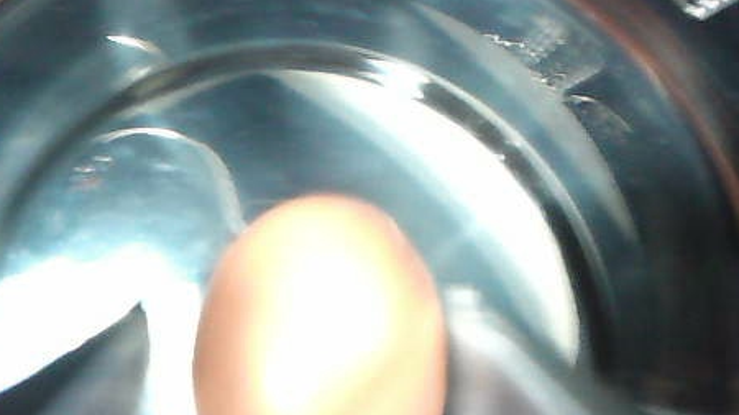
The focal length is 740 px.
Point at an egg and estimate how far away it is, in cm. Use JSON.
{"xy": [317, 356], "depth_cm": 10.0}
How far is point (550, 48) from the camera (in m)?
0.153
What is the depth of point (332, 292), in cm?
10.5
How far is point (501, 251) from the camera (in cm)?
17.0
